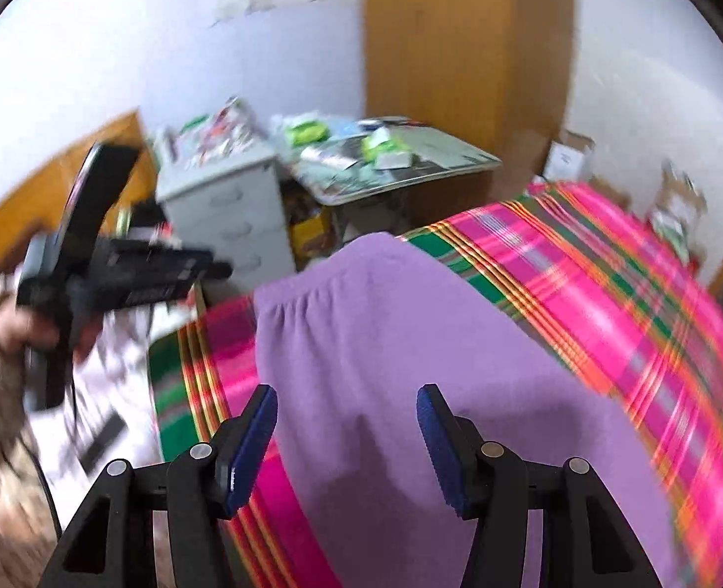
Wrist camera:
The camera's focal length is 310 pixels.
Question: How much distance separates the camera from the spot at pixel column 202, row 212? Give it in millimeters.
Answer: 877

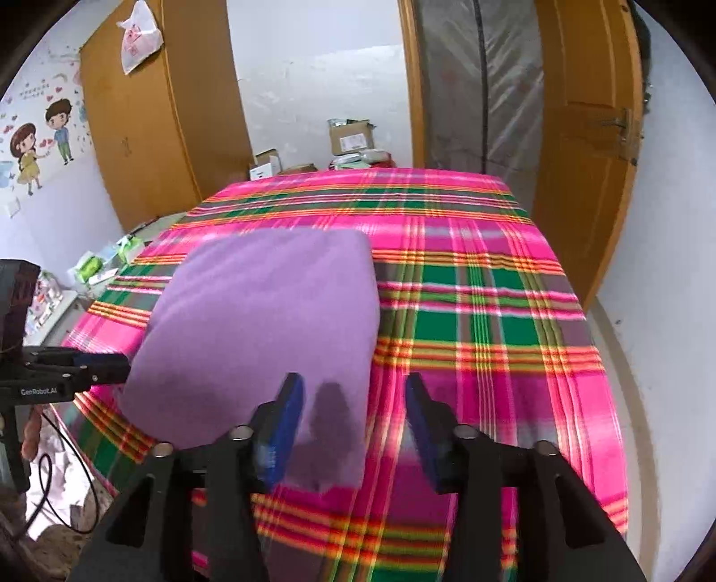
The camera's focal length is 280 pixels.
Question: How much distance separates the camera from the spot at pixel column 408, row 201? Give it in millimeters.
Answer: 447

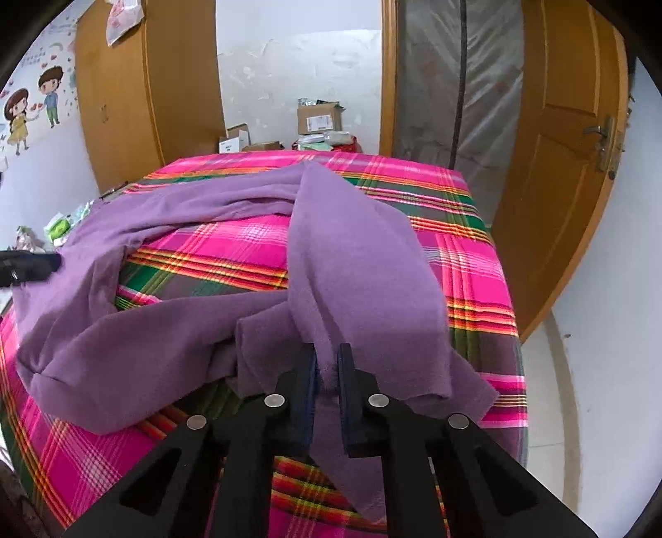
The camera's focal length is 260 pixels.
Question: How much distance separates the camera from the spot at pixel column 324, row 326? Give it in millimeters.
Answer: 131

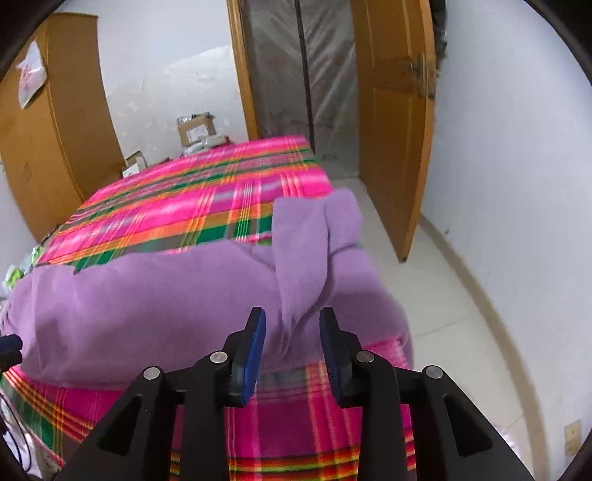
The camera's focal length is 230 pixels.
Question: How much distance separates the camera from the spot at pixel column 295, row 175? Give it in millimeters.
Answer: 364

